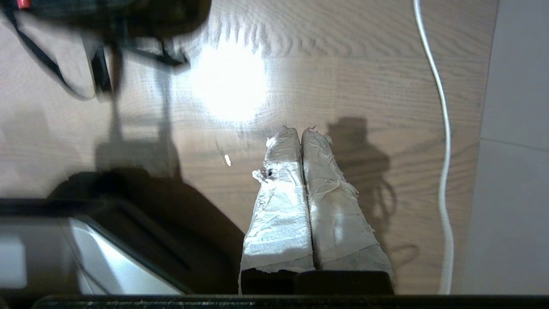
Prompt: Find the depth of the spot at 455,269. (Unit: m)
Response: 0.585 metres

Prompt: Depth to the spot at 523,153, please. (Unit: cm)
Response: 43.0 centimetres

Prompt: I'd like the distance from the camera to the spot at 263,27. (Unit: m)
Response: 0.498 metres

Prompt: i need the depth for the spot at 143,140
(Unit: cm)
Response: 54.0 centimetres

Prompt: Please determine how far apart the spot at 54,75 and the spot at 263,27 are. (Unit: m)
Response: 0.347 metres

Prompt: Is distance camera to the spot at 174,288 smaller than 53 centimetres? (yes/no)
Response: Yes

